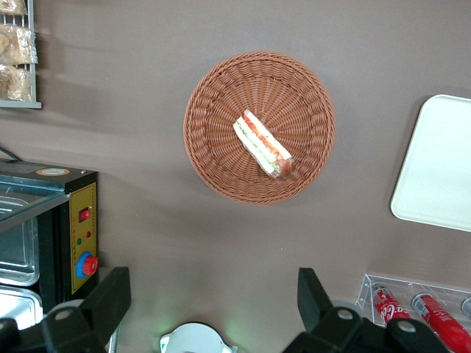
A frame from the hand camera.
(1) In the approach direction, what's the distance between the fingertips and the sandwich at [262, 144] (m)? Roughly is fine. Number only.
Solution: 0.37
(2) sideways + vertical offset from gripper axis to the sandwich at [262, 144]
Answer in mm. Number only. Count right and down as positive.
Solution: [+59, -57]
